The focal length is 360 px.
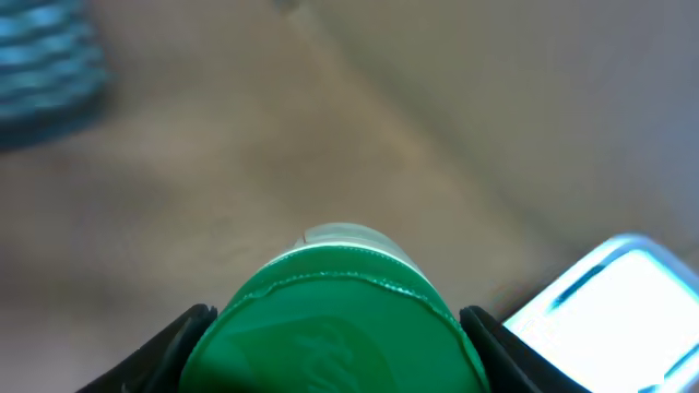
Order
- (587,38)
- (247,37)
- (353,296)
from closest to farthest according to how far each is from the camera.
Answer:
(353,296), (587,38), (247,37)

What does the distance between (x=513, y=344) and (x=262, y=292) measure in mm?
52

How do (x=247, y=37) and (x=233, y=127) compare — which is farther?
(x=247, y=37)

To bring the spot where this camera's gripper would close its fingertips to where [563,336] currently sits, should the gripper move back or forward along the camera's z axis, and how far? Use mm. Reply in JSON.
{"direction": "forward", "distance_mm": 137}

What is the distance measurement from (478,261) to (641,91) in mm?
183

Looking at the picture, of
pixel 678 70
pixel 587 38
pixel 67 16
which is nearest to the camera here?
pixel 678 70

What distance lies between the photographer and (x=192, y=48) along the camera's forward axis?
1.523ft

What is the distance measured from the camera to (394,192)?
36.1cm

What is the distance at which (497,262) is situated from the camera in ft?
1.069

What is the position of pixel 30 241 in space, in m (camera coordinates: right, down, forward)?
(-0.261, 0.038, 0.289)

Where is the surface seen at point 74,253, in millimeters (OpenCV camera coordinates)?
(-223, 48, 288)

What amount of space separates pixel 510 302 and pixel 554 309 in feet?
0.213

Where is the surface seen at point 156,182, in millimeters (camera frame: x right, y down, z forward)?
(-181, -12, 336)

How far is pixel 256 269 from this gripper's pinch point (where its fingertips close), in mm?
218

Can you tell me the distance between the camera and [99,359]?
0.246 metres

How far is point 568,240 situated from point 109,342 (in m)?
0.407

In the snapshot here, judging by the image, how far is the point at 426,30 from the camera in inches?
16.57

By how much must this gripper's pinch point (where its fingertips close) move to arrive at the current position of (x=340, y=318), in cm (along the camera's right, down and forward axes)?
(-0.1, -1.2, -2.8)

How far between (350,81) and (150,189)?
0.269 metres

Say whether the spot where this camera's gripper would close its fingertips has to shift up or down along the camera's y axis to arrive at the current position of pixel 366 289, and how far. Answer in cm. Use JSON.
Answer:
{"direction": "up", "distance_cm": 1.7}

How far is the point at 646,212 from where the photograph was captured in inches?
11.73

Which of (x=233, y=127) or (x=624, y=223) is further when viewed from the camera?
(x=233, y=127)

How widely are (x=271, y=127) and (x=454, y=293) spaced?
25.6 cm

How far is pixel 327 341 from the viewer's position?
66 millimetres

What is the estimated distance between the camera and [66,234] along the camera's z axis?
0.973 ft

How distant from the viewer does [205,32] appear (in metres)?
0.489

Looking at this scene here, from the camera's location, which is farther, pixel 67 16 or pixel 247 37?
pixel 247 37
